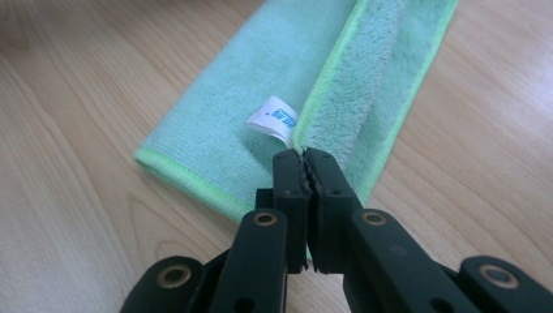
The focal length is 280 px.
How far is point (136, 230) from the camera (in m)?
0.138
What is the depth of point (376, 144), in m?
0.160
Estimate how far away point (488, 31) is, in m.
0.204
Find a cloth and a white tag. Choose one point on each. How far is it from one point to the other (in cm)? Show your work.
Cloth: at (261, 78), depth: about 17.6 cm
White tag: at (273, 118), depth: about 14.2 cm
Difference across the image: about 3.0 cm
Depth difference = 17.6 - 14.2 = 3.4 cm
Total distance = sqrt(difference across the image^2 + depth difference^2) = sqrt(3.0^2 + 3.4^2) = 4.5 cm
